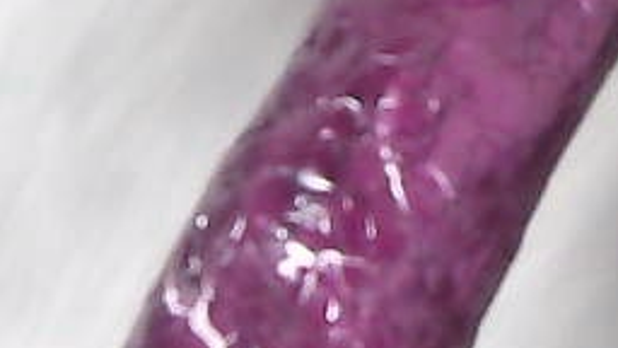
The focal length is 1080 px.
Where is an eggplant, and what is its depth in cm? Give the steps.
Pixel: (423, 216)
Edge pixels: (254, 124), (515, 251)
Span in pixels = sqrt((515 - 254)**2 + (251 - 124)**2) = 290 px
Actual span ~ 3.1 cm
Distance = focal length * actual span / span in pixels = 1080 * 3.1 / 290 = 11.5 cm
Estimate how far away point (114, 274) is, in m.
0.27
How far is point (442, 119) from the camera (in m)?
0.11
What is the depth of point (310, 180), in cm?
10.9
